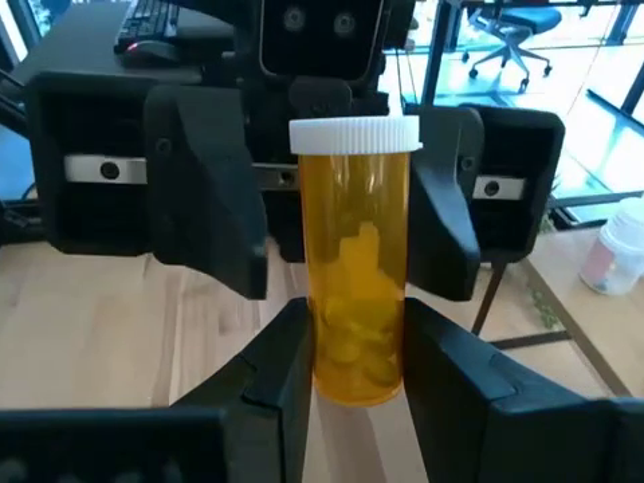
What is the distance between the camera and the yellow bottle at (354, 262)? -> 0.092 m
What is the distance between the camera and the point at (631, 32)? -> 3.302 m
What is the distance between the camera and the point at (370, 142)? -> 0.085 m
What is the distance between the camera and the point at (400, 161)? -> 0.090 m
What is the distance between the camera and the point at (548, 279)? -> 0.312 m
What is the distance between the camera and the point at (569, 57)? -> 3.475 m
